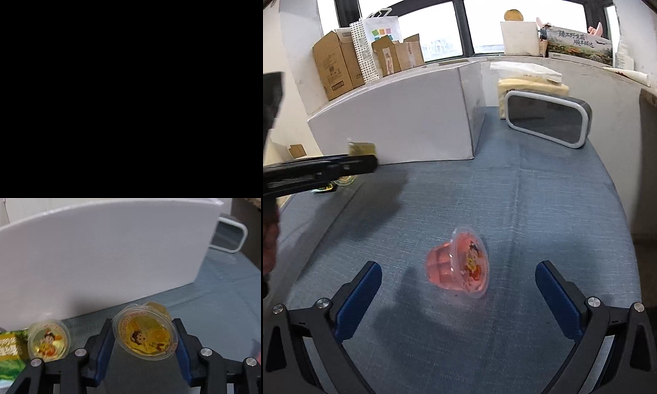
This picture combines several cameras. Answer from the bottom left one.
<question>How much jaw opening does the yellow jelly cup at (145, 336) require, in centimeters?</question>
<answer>Just about 4 centimeters.</answer>
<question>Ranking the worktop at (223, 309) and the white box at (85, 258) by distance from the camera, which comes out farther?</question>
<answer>The worktop is more distant.</answer>
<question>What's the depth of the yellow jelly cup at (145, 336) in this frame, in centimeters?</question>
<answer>About 10 centimeters.</answer>
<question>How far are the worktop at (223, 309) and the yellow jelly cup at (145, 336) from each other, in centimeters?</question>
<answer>14 centimeters or so.</answer>
